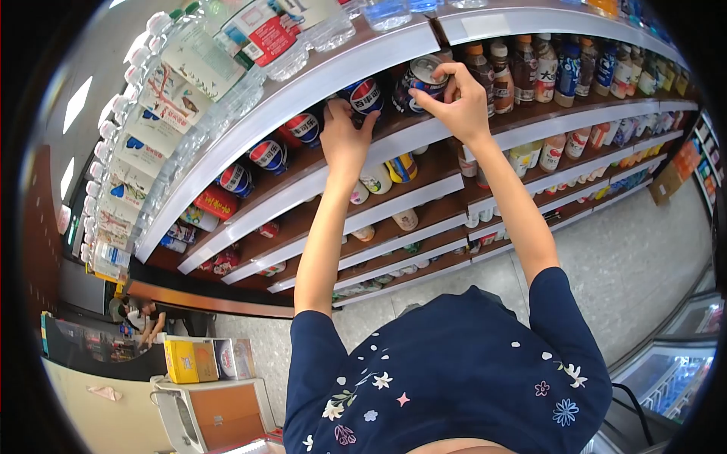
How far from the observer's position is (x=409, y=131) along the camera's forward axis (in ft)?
1.136

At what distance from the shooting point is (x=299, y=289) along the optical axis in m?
0.346

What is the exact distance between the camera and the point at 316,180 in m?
0.409

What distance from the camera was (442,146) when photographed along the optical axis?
53.5 centimetres

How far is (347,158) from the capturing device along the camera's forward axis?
0.308m

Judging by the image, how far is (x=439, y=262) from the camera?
130.9cm

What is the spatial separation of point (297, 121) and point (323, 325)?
1.092ft

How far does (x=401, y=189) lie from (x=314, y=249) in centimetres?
30.5

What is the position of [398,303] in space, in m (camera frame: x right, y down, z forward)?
(0.149, 0.420, 1.552)

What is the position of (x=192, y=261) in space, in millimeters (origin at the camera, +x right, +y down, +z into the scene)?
(-592, 61, 571)

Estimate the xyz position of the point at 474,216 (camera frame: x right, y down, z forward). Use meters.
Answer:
(0.400, -0.106, 0.888)

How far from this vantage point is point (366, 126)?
32.7 centimetres

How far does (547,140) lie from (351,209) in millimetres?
608

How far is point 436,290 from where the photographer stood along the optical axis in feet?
4.837

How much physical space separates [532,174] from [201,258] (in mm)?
1097

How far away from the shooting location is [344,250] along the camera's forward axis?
35.63 inches
